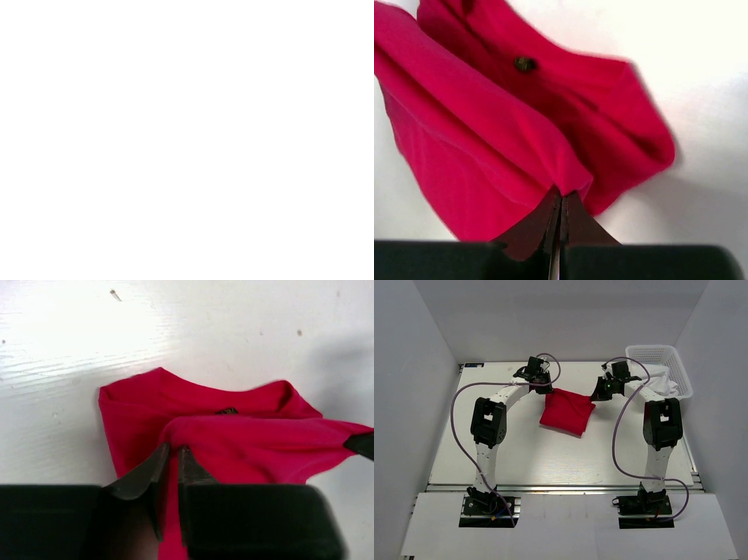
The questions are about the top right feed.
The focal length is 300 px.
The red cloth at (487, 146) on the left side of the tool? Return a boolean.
True
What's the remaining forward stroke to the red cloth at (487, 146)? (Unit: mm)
Roughly 27 mm ahead of the tips.
